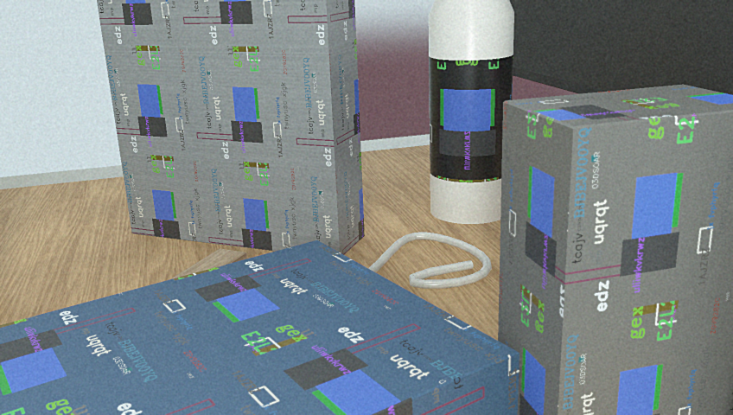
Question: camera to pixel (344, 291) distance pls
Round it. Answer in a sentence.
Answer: From the lens, pixel (344, 291) is about 41 cm away.

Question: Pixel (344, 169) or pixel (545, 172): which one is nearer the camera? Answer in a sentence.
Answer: The nearer to the camera, of pixel (344, 169) and pixel (545, 172), is pixel (545, 172).

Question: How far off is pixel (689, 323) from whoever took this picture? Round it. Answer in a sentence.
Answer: Measured from the camera, pixel (689, 323) is 32 cm away.

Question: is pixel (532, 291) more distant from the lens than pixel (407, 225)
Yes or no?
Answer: no

